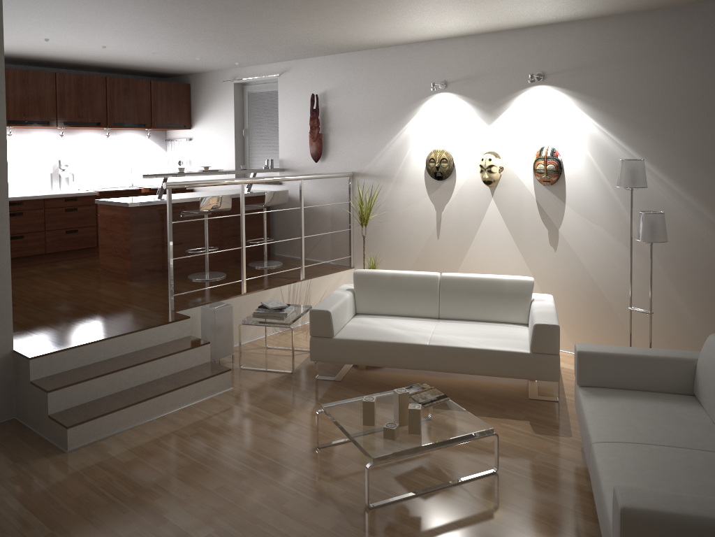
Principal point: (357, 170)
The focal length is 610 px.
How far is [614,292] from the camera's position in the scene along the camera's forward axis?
4.96 m

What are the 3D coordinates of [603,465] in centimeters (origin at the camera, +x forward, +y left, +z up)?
(265, -107, -128)

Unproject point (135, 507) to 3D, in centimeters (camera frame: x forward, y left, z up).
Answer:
(303, 110, -167)

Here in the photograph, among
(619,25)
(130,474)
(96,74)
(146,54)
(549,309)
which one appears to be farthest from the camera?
(96,74)

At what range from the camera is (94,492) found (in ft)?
10.4

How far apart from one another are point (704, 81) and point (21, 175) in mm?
7215

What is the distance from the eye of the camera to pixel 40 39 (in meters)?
5.71

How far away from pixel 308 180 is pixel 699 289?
162 inches

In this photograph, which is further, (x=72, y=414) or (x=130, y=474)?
(x=72, y=414)

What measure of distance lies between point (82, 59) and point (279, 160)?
252 centimetres

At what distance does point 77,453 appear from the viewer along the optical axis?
3.57 metres

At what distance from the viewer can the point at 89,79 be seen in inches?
293

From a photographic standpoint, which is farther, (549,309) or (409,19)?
(409,19)

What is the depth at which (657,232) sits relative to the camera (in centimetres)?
413

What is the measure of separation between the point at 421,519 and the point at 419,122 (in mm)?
3863

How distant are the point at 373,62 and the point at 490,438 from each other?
3.94m

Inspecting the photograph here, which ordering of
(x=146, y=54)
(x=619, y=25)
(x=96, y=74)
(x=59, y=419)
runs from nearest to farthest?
(x=59, y=419) → (x=619, y=25) → (x=146, y=54) → (x=96, y=74)

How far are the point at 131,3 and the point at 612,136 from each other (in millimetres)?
3807

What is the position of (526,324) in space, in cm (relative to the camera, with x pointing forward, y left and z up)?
(473, -130, -119)

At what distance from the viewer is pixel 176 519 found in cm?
293

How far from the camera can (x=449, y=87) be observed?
5881mm

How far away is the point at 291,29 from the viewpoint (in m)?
5.35

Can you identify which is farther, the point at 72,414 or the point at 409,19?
the point at 409,19
